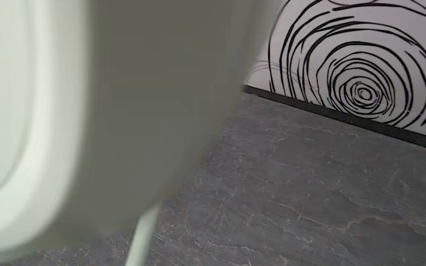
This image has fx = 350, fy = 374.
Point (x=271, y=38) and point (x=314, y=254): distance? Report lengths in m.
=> 0.360 meters
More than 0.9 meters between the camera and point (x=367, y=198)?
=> Nope
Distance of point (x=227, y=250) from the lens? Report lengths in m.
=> 0.478 meters
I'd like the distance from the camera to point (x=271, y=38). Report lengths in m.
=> 0.669 meters
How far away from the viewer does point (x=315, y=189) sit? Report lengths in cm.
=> 52.6 centimeters
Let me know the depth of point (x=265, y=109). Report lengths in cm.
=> 66.4 centimeters
